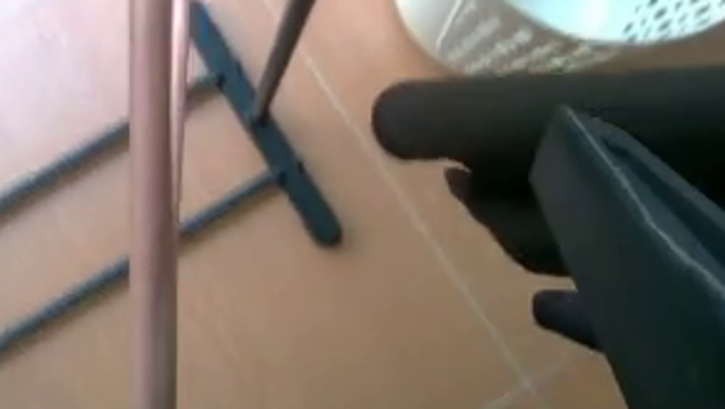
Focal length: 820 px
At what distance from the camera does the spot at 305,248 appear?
The spot at 305,248 has a depth from the camera of 115.7 centimetres.

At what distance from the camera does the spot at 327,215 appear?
The spot at 327,215 has a depth from the camera of 113.9 centimetres.

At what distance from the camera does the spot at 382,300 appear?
The spot at 382,300 has a depth from the camera of 118.1 centimetres.

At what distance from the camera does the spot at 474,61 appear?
The spot at 474,61 has a depth from the camera of 110.5 centimetres.

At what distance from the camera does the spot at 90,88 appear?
The spot at 90,88 has a depth from the camera of 109.4 centimetres.

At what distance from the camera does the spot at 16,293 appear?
The spot at 16,293 has a depth from the camera of 105.5 centimetres.

